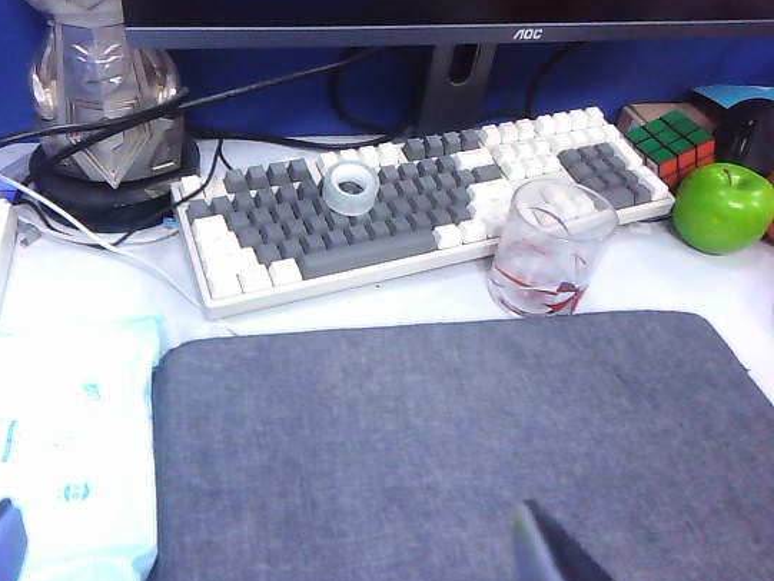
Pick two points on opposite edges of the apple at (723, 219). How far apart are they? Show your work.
Real span ~ 8.0 cm
Opposite edges: (723, 163), (723, 252)
Span in pixels = 252 - 163 = 89 px
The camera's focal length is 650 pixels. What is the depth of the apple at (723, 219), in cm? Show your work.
Distance from the camera = focal length * real span / span in pixels = 650 * 8.0 / 89 = 58.4 cm
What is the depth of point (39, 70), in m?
0.522
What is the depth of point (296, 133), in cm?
70.7
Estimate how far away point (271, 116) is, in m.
0.687
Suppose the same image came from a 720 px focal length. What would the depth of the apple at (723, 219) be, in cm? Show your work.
Distance from the camera = focal length * real span / span in pixels = 720 * 8.0 / 89 = 64.7 cm
